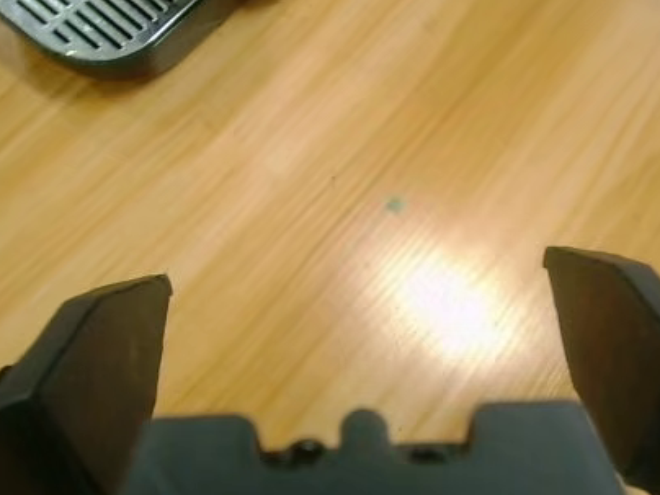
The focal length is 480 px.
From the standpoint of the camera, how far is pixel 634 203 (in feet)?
0.85

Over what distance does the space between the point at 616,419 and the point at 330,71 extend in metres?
0.21

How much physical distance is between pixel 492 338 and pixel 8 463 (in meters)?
0.20

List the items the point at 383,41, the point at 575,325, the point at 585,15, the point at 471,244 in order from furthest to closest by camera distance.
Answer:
the point at 585,15 → the point at 383,41 → the point at 471,244 → the point at 575,325

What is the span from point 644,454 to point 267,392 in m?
0.15

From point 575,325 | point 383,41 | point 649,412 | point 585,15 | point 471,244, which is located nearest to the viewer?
point 649,412

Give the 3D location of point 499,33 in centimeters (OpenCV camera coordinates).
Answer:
(9.1, -11.3, 27.3)

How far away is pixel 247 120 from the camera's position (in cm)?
23.6

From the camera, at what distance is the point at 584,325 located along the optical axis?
0.10m

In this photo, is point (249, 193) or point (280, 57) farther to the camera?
point (280, 57)

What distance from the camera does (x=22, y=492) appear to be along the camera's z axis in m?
0.07

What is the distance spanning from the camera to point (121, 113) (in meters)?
0.23

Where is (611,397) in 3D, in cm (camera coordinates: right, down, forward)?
(5.3, 2.8, 8.6)

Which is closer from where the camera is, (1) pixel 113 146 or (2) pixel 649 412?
(2) pixel 649 412

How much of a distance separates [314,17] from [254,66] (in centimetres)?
4.2

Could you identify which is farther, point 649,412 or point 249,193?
point 249,193

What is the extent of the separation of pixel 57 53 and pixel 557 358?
0.25m

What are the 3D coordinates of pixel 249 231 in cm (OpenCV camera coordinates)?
(-3.6, -0.7, 22.2)

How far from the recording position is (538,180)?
0.828ft

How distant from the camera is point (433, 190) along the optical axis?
0.24 m

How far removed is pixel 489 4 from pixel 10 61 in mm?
235

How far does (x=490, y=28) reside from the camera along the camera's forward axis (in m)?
0.27

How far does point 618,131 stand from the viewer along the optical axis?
10.58 inches
